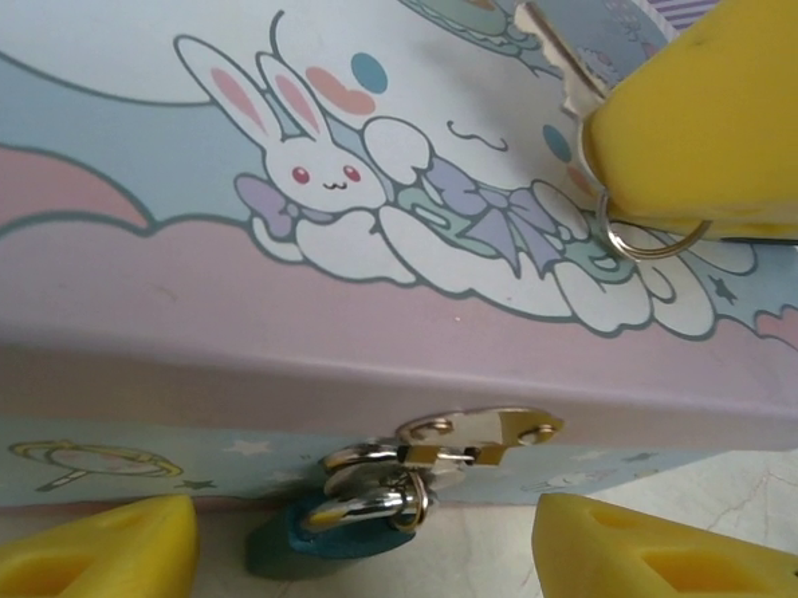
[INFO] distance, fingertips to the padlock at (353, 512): 5 mm
